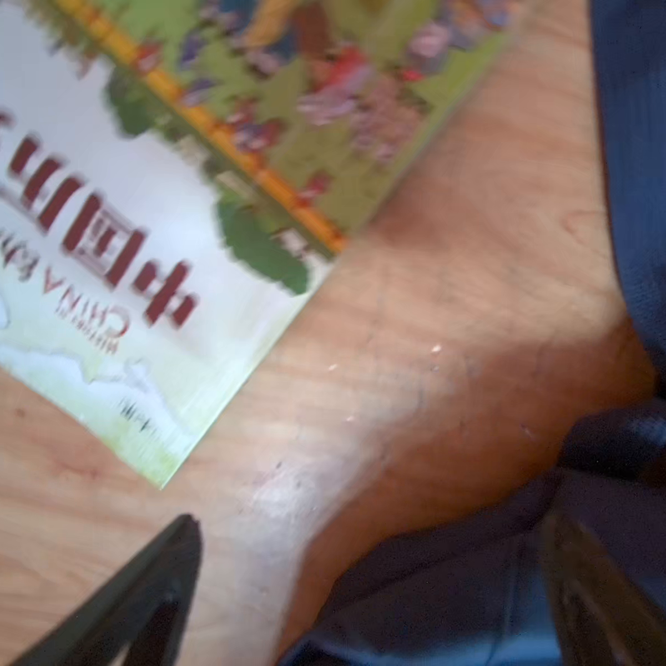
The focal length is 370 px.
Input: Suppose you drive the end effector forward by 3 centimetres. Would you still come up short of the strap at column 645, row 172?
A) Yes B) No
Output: A) Yes
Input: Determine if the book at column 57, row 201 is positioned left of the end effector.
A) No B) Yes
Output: B) Yes
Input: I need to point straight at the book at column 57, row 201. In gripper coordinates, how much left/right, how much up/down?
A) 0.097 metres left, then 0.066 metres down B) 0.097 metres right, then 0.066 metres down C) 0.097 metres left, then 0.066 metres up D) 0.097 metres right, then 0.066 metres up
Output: C) 0.097 metres left, then 0.066 metres up
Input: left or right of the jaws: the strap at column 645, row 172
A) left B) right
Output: B) right
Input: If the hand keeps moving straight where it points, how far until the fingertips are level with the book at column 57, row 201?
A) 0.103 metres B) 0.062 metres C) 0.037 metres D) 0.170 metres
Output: B) 0.062 metres
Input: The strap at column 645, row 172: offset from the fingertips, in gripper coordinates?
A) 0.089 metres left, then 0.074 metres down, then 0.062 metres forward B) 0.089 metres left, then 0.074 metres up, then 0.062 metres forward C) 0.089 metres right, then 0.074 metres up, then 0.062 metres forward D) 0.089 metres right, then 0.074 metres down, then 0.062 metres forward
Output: C) 0.089 metres right, then 0.074 metres up, then 0.062 metres forward
